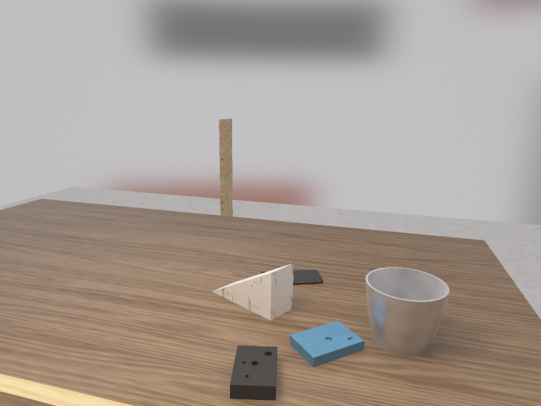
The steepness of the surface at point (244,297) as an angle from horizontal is 90°.
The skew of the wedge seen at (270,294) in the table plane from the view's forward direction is 48°.
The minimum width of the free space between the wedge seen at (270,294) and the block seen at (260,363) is 12.6 cm.
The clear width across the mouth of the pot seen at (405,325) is 13.4 cm.
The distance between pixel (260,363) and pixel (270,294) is 17.8 cm.
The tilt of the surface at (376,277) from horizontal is 84°.
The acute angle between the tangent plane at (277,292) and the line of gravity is 0°.
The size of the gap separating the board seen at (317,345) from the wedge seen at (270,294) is 8.8 cm.
